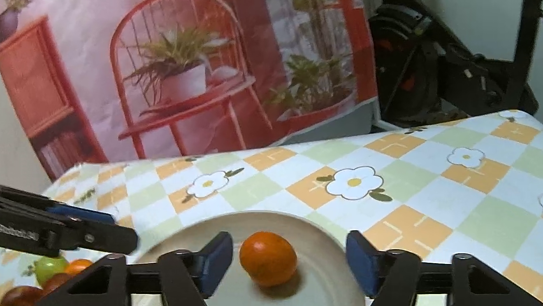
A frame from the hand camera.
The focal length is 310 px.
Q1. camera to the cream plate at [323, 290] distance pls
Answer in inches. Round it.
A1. 7 inches

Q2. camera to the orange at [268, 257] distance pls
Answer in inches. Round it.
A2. 8 inches

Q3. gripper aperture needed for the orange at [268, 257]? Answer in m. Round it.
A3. 0.03 metres

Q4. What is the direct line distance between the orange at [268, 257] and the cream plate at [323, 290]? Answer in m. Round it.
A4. 0.04 metres

